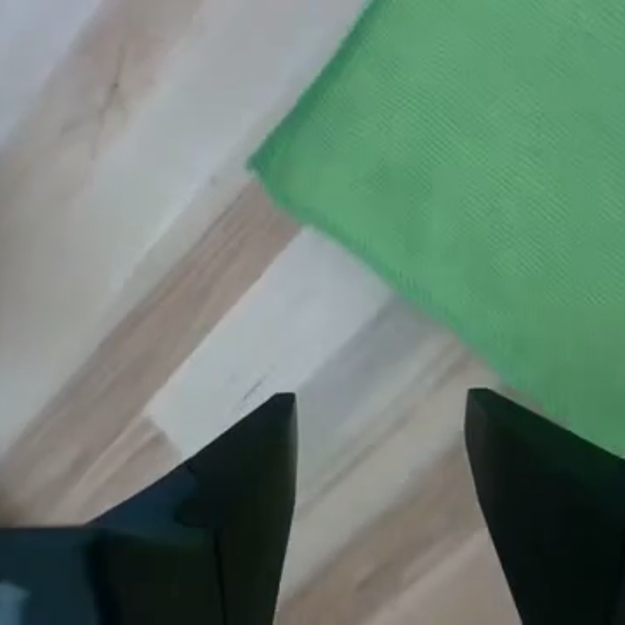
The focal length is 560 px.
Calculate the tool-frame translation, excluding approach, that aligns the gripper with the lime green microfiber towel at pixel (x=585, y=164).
0.080 m to the right, 0.039 m up
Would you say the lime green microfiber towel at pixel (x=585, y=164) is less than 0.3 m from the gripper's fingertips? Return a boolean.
true
